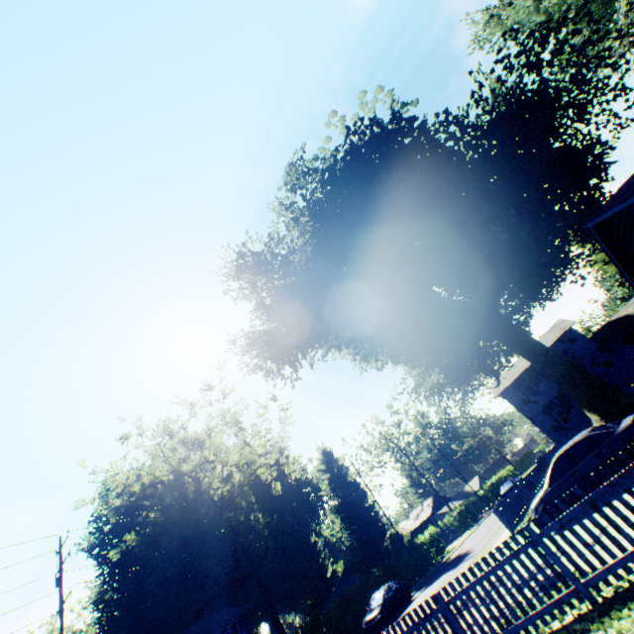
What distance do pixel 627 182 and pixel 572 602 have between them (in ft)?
45.9

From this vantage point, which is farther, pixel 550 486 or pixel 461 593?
pixel 550 486

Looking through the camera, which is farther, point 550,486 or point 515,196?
point 515,196

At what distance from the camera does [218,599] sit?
162 ft

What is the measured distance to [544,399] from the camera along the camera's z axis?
111 feet

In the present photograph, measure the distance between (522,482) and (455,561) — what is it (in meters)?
8.21

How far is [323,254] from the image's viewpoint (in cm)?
2434

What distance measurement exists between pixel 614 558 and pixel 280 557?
62.7 m

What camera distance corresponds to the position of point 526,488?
21.6 meters

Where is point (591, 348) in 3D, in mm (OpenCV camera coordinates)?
(27709, 3145, 31953)

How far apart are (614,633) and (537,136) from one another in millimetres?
24183

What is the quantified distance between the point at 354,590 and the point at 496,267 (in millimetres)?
27604

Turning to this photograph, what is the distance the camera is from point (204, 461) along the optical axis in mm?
27172

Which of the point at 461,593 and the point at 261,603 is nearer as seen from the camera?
the point at 461,593

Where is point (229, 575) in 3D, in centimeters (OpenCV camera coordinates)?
(-1345, 3958, 4862)

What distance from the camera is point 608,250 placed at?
13984 mm

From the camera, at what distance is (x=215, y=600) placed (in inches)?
1997

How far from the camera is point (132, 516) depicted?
39.5 metres

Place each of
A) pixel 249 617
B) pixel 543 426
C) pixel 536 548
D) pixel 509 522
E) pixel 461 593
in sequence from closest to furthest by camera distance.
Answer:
1. pixel 536 548
2. pixel 461 593
3. pixel 509 522
4. pixel 543 426
5. pixel 249 617

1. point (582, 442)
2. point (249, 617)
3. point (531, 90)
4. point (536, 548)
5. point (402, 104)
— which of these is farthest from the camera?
point (249, 617)

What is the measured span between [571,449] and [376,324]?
14.0m

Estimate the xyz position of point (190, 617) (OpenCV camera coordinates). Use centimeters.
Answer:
(-1840, 4381, 4619)

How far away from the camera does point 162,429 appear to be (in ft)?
91.5
